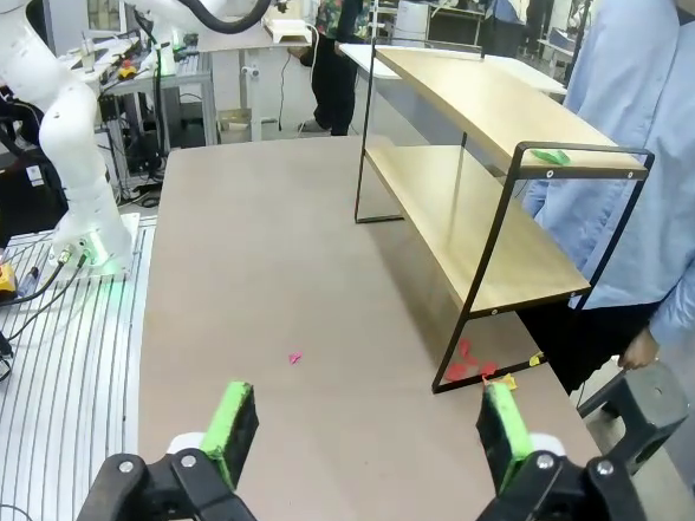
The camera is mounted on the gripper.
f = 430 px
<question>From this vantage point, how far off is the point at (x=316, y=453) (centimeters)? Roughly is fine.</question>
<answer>The point at (x=316, y=453) sits about 48 centimeters away.</answer>
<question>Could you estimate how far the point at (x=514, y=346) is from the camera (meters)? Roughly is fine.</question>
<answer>0.62 meters, roughly.</answer>
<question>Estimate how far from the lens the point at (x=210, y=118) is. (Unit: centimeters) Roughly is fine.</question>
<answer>Depth: 221 centimeters.</answer>
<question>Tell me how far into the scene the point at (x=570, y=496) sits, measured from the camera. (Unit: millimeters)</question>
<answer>Looks like 82 millimeters.</answer>
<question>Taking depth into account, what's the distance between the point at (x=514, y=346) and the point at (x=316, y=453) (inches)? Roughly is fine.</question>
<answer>That's roughly 14 inches.</answer>
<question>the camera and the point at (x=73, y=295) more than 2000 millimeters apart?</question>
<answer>No</answer>
